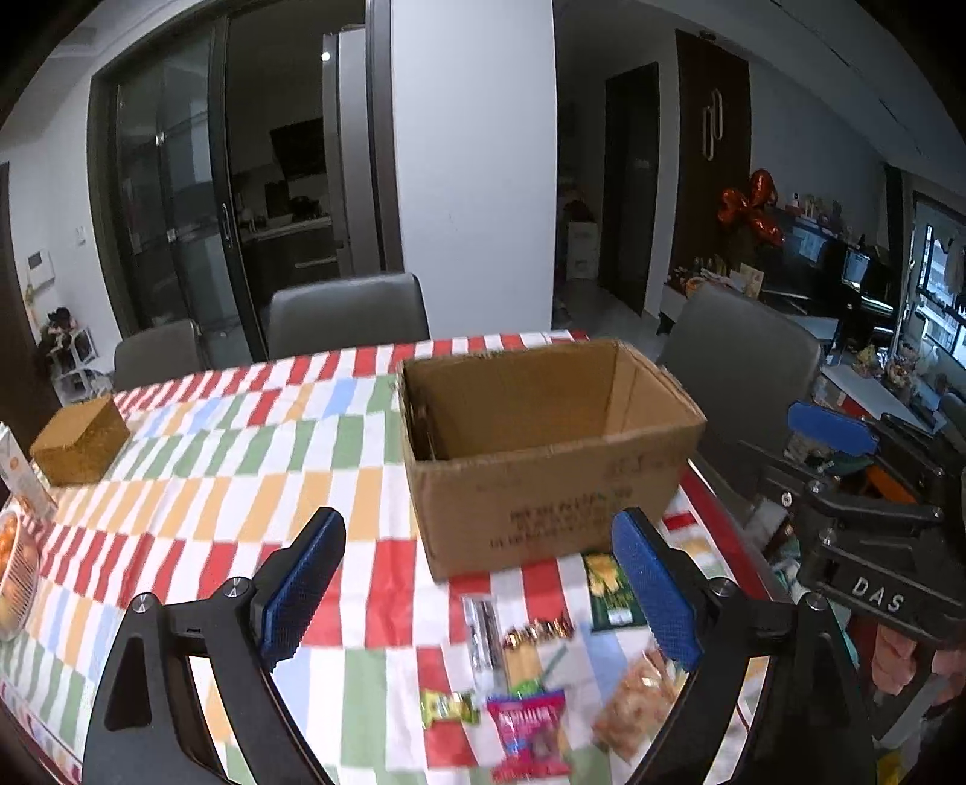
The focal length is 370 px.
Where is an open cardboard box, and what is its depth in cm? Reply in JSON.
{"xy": [544, 459], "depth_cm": 23.4}
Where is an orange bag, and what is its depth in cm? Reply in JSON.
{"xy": [634, 707], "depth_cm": 17.6}
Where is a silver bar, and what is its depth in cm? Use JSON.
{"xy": [483, 634], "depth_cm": 25.7}
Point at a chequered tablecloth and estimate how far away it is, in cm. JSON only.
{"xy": [242, 483], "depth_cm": 40.5}
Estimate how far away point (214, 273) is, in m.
1.286
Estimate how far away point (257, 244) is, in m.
2.750
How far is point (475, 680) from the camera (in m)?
0.227
